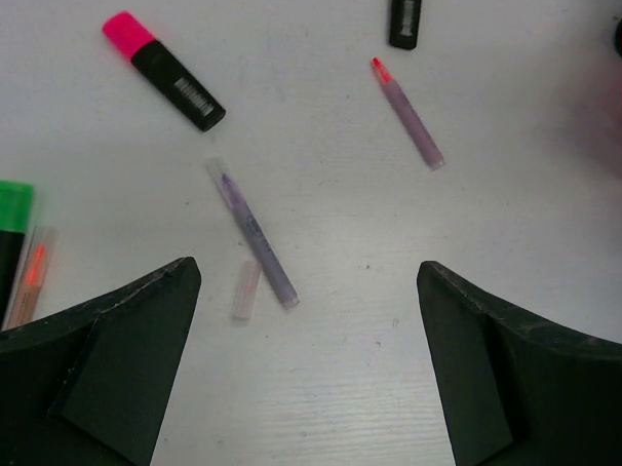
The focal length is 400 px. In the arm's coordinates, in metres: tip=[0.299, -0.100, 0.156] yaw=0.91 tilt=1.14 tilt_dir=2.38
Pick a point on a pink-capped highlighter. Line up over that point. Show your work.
Pink-capped highlighter: pixel (135, 42)
Going straight down, the gripper lands at: (274, 294)
Gap right in the picture ≈ -0.106 m
Gap up in the picture ≈ 0.176 m
Picture right, in the arm's axes = (cos(yaw), sin(yaw)) = (cos(0.91), sin(0.91)) = (0.614, 0.790)
Picture up, in the arm's axes = (-sin(yaw), cos(yaw)) = (-0.790, 0.614)
Move = gap right · picture right + gap up · picture up = -0.106 · (0.614, 0.790) + 0.176 · (-0.790, 0.614) = (-0.204, 0.024) m
Target = tip + move = (0.299, -0.100) + (-0.204, 0.024) = (0.095, -0.076) m
Length of the move = √((-0.204)² + 0.024²) = 0.205 m
Lined up already (within 0.02 m)? 0.205 ≥ 0.02, so no
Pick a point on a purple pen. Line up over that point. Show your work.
Purple pen: pixel (409, 117)
Going straight down, the gripper lands at: (274, 294)
Gap right in the picture ≈ 0.103 m
Gap up in the picture ≈ 0.142 m
Picture right, in the arm's axes = (cos(yaw), sin(yaw)) = (cos(0.91), sin(0.91)) = (0.614, 0.790)
Picture up, in the arm's axes = (-sin(yaw), cos(yaw)) = (-0.790, 0.614)
Move = gap right · picture right + gap up · picture up = 0.103 · (0.614, 0.790) + 0.142 · (-0.790, 0.614) = (-0.049, 0.169) m
Target = tip + move = (0.299, -0.100) + (-0.049, 0.169) = (0.250, 0.069) m
Length of the move = √((-0.049)² + 0.169²) = 0.176 m
Lined up already (within 0.02 m)? 0.176 ≥ 0.02, so no
